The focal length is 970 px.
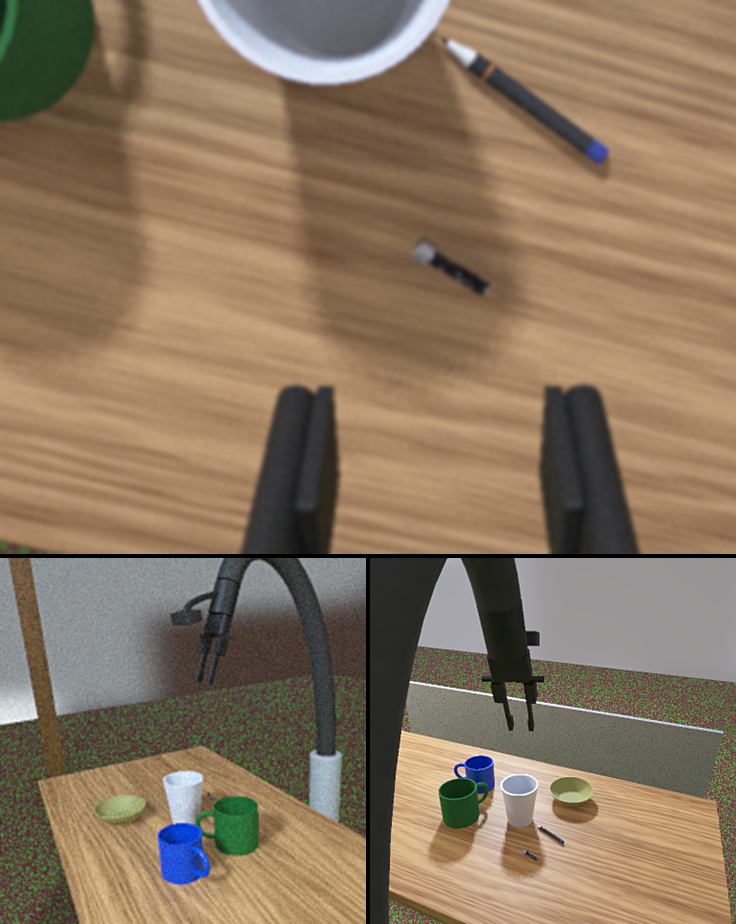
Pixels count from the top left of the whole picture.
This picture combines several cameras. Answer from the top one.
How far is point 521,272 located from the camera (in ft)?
1.42

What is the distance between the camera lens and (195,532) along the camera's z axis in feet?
1.49

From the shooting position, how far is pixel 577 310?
1.421 ft

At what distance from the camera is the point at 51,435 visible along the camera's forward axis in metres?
0.45

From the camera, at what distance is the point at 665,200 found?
425 mm
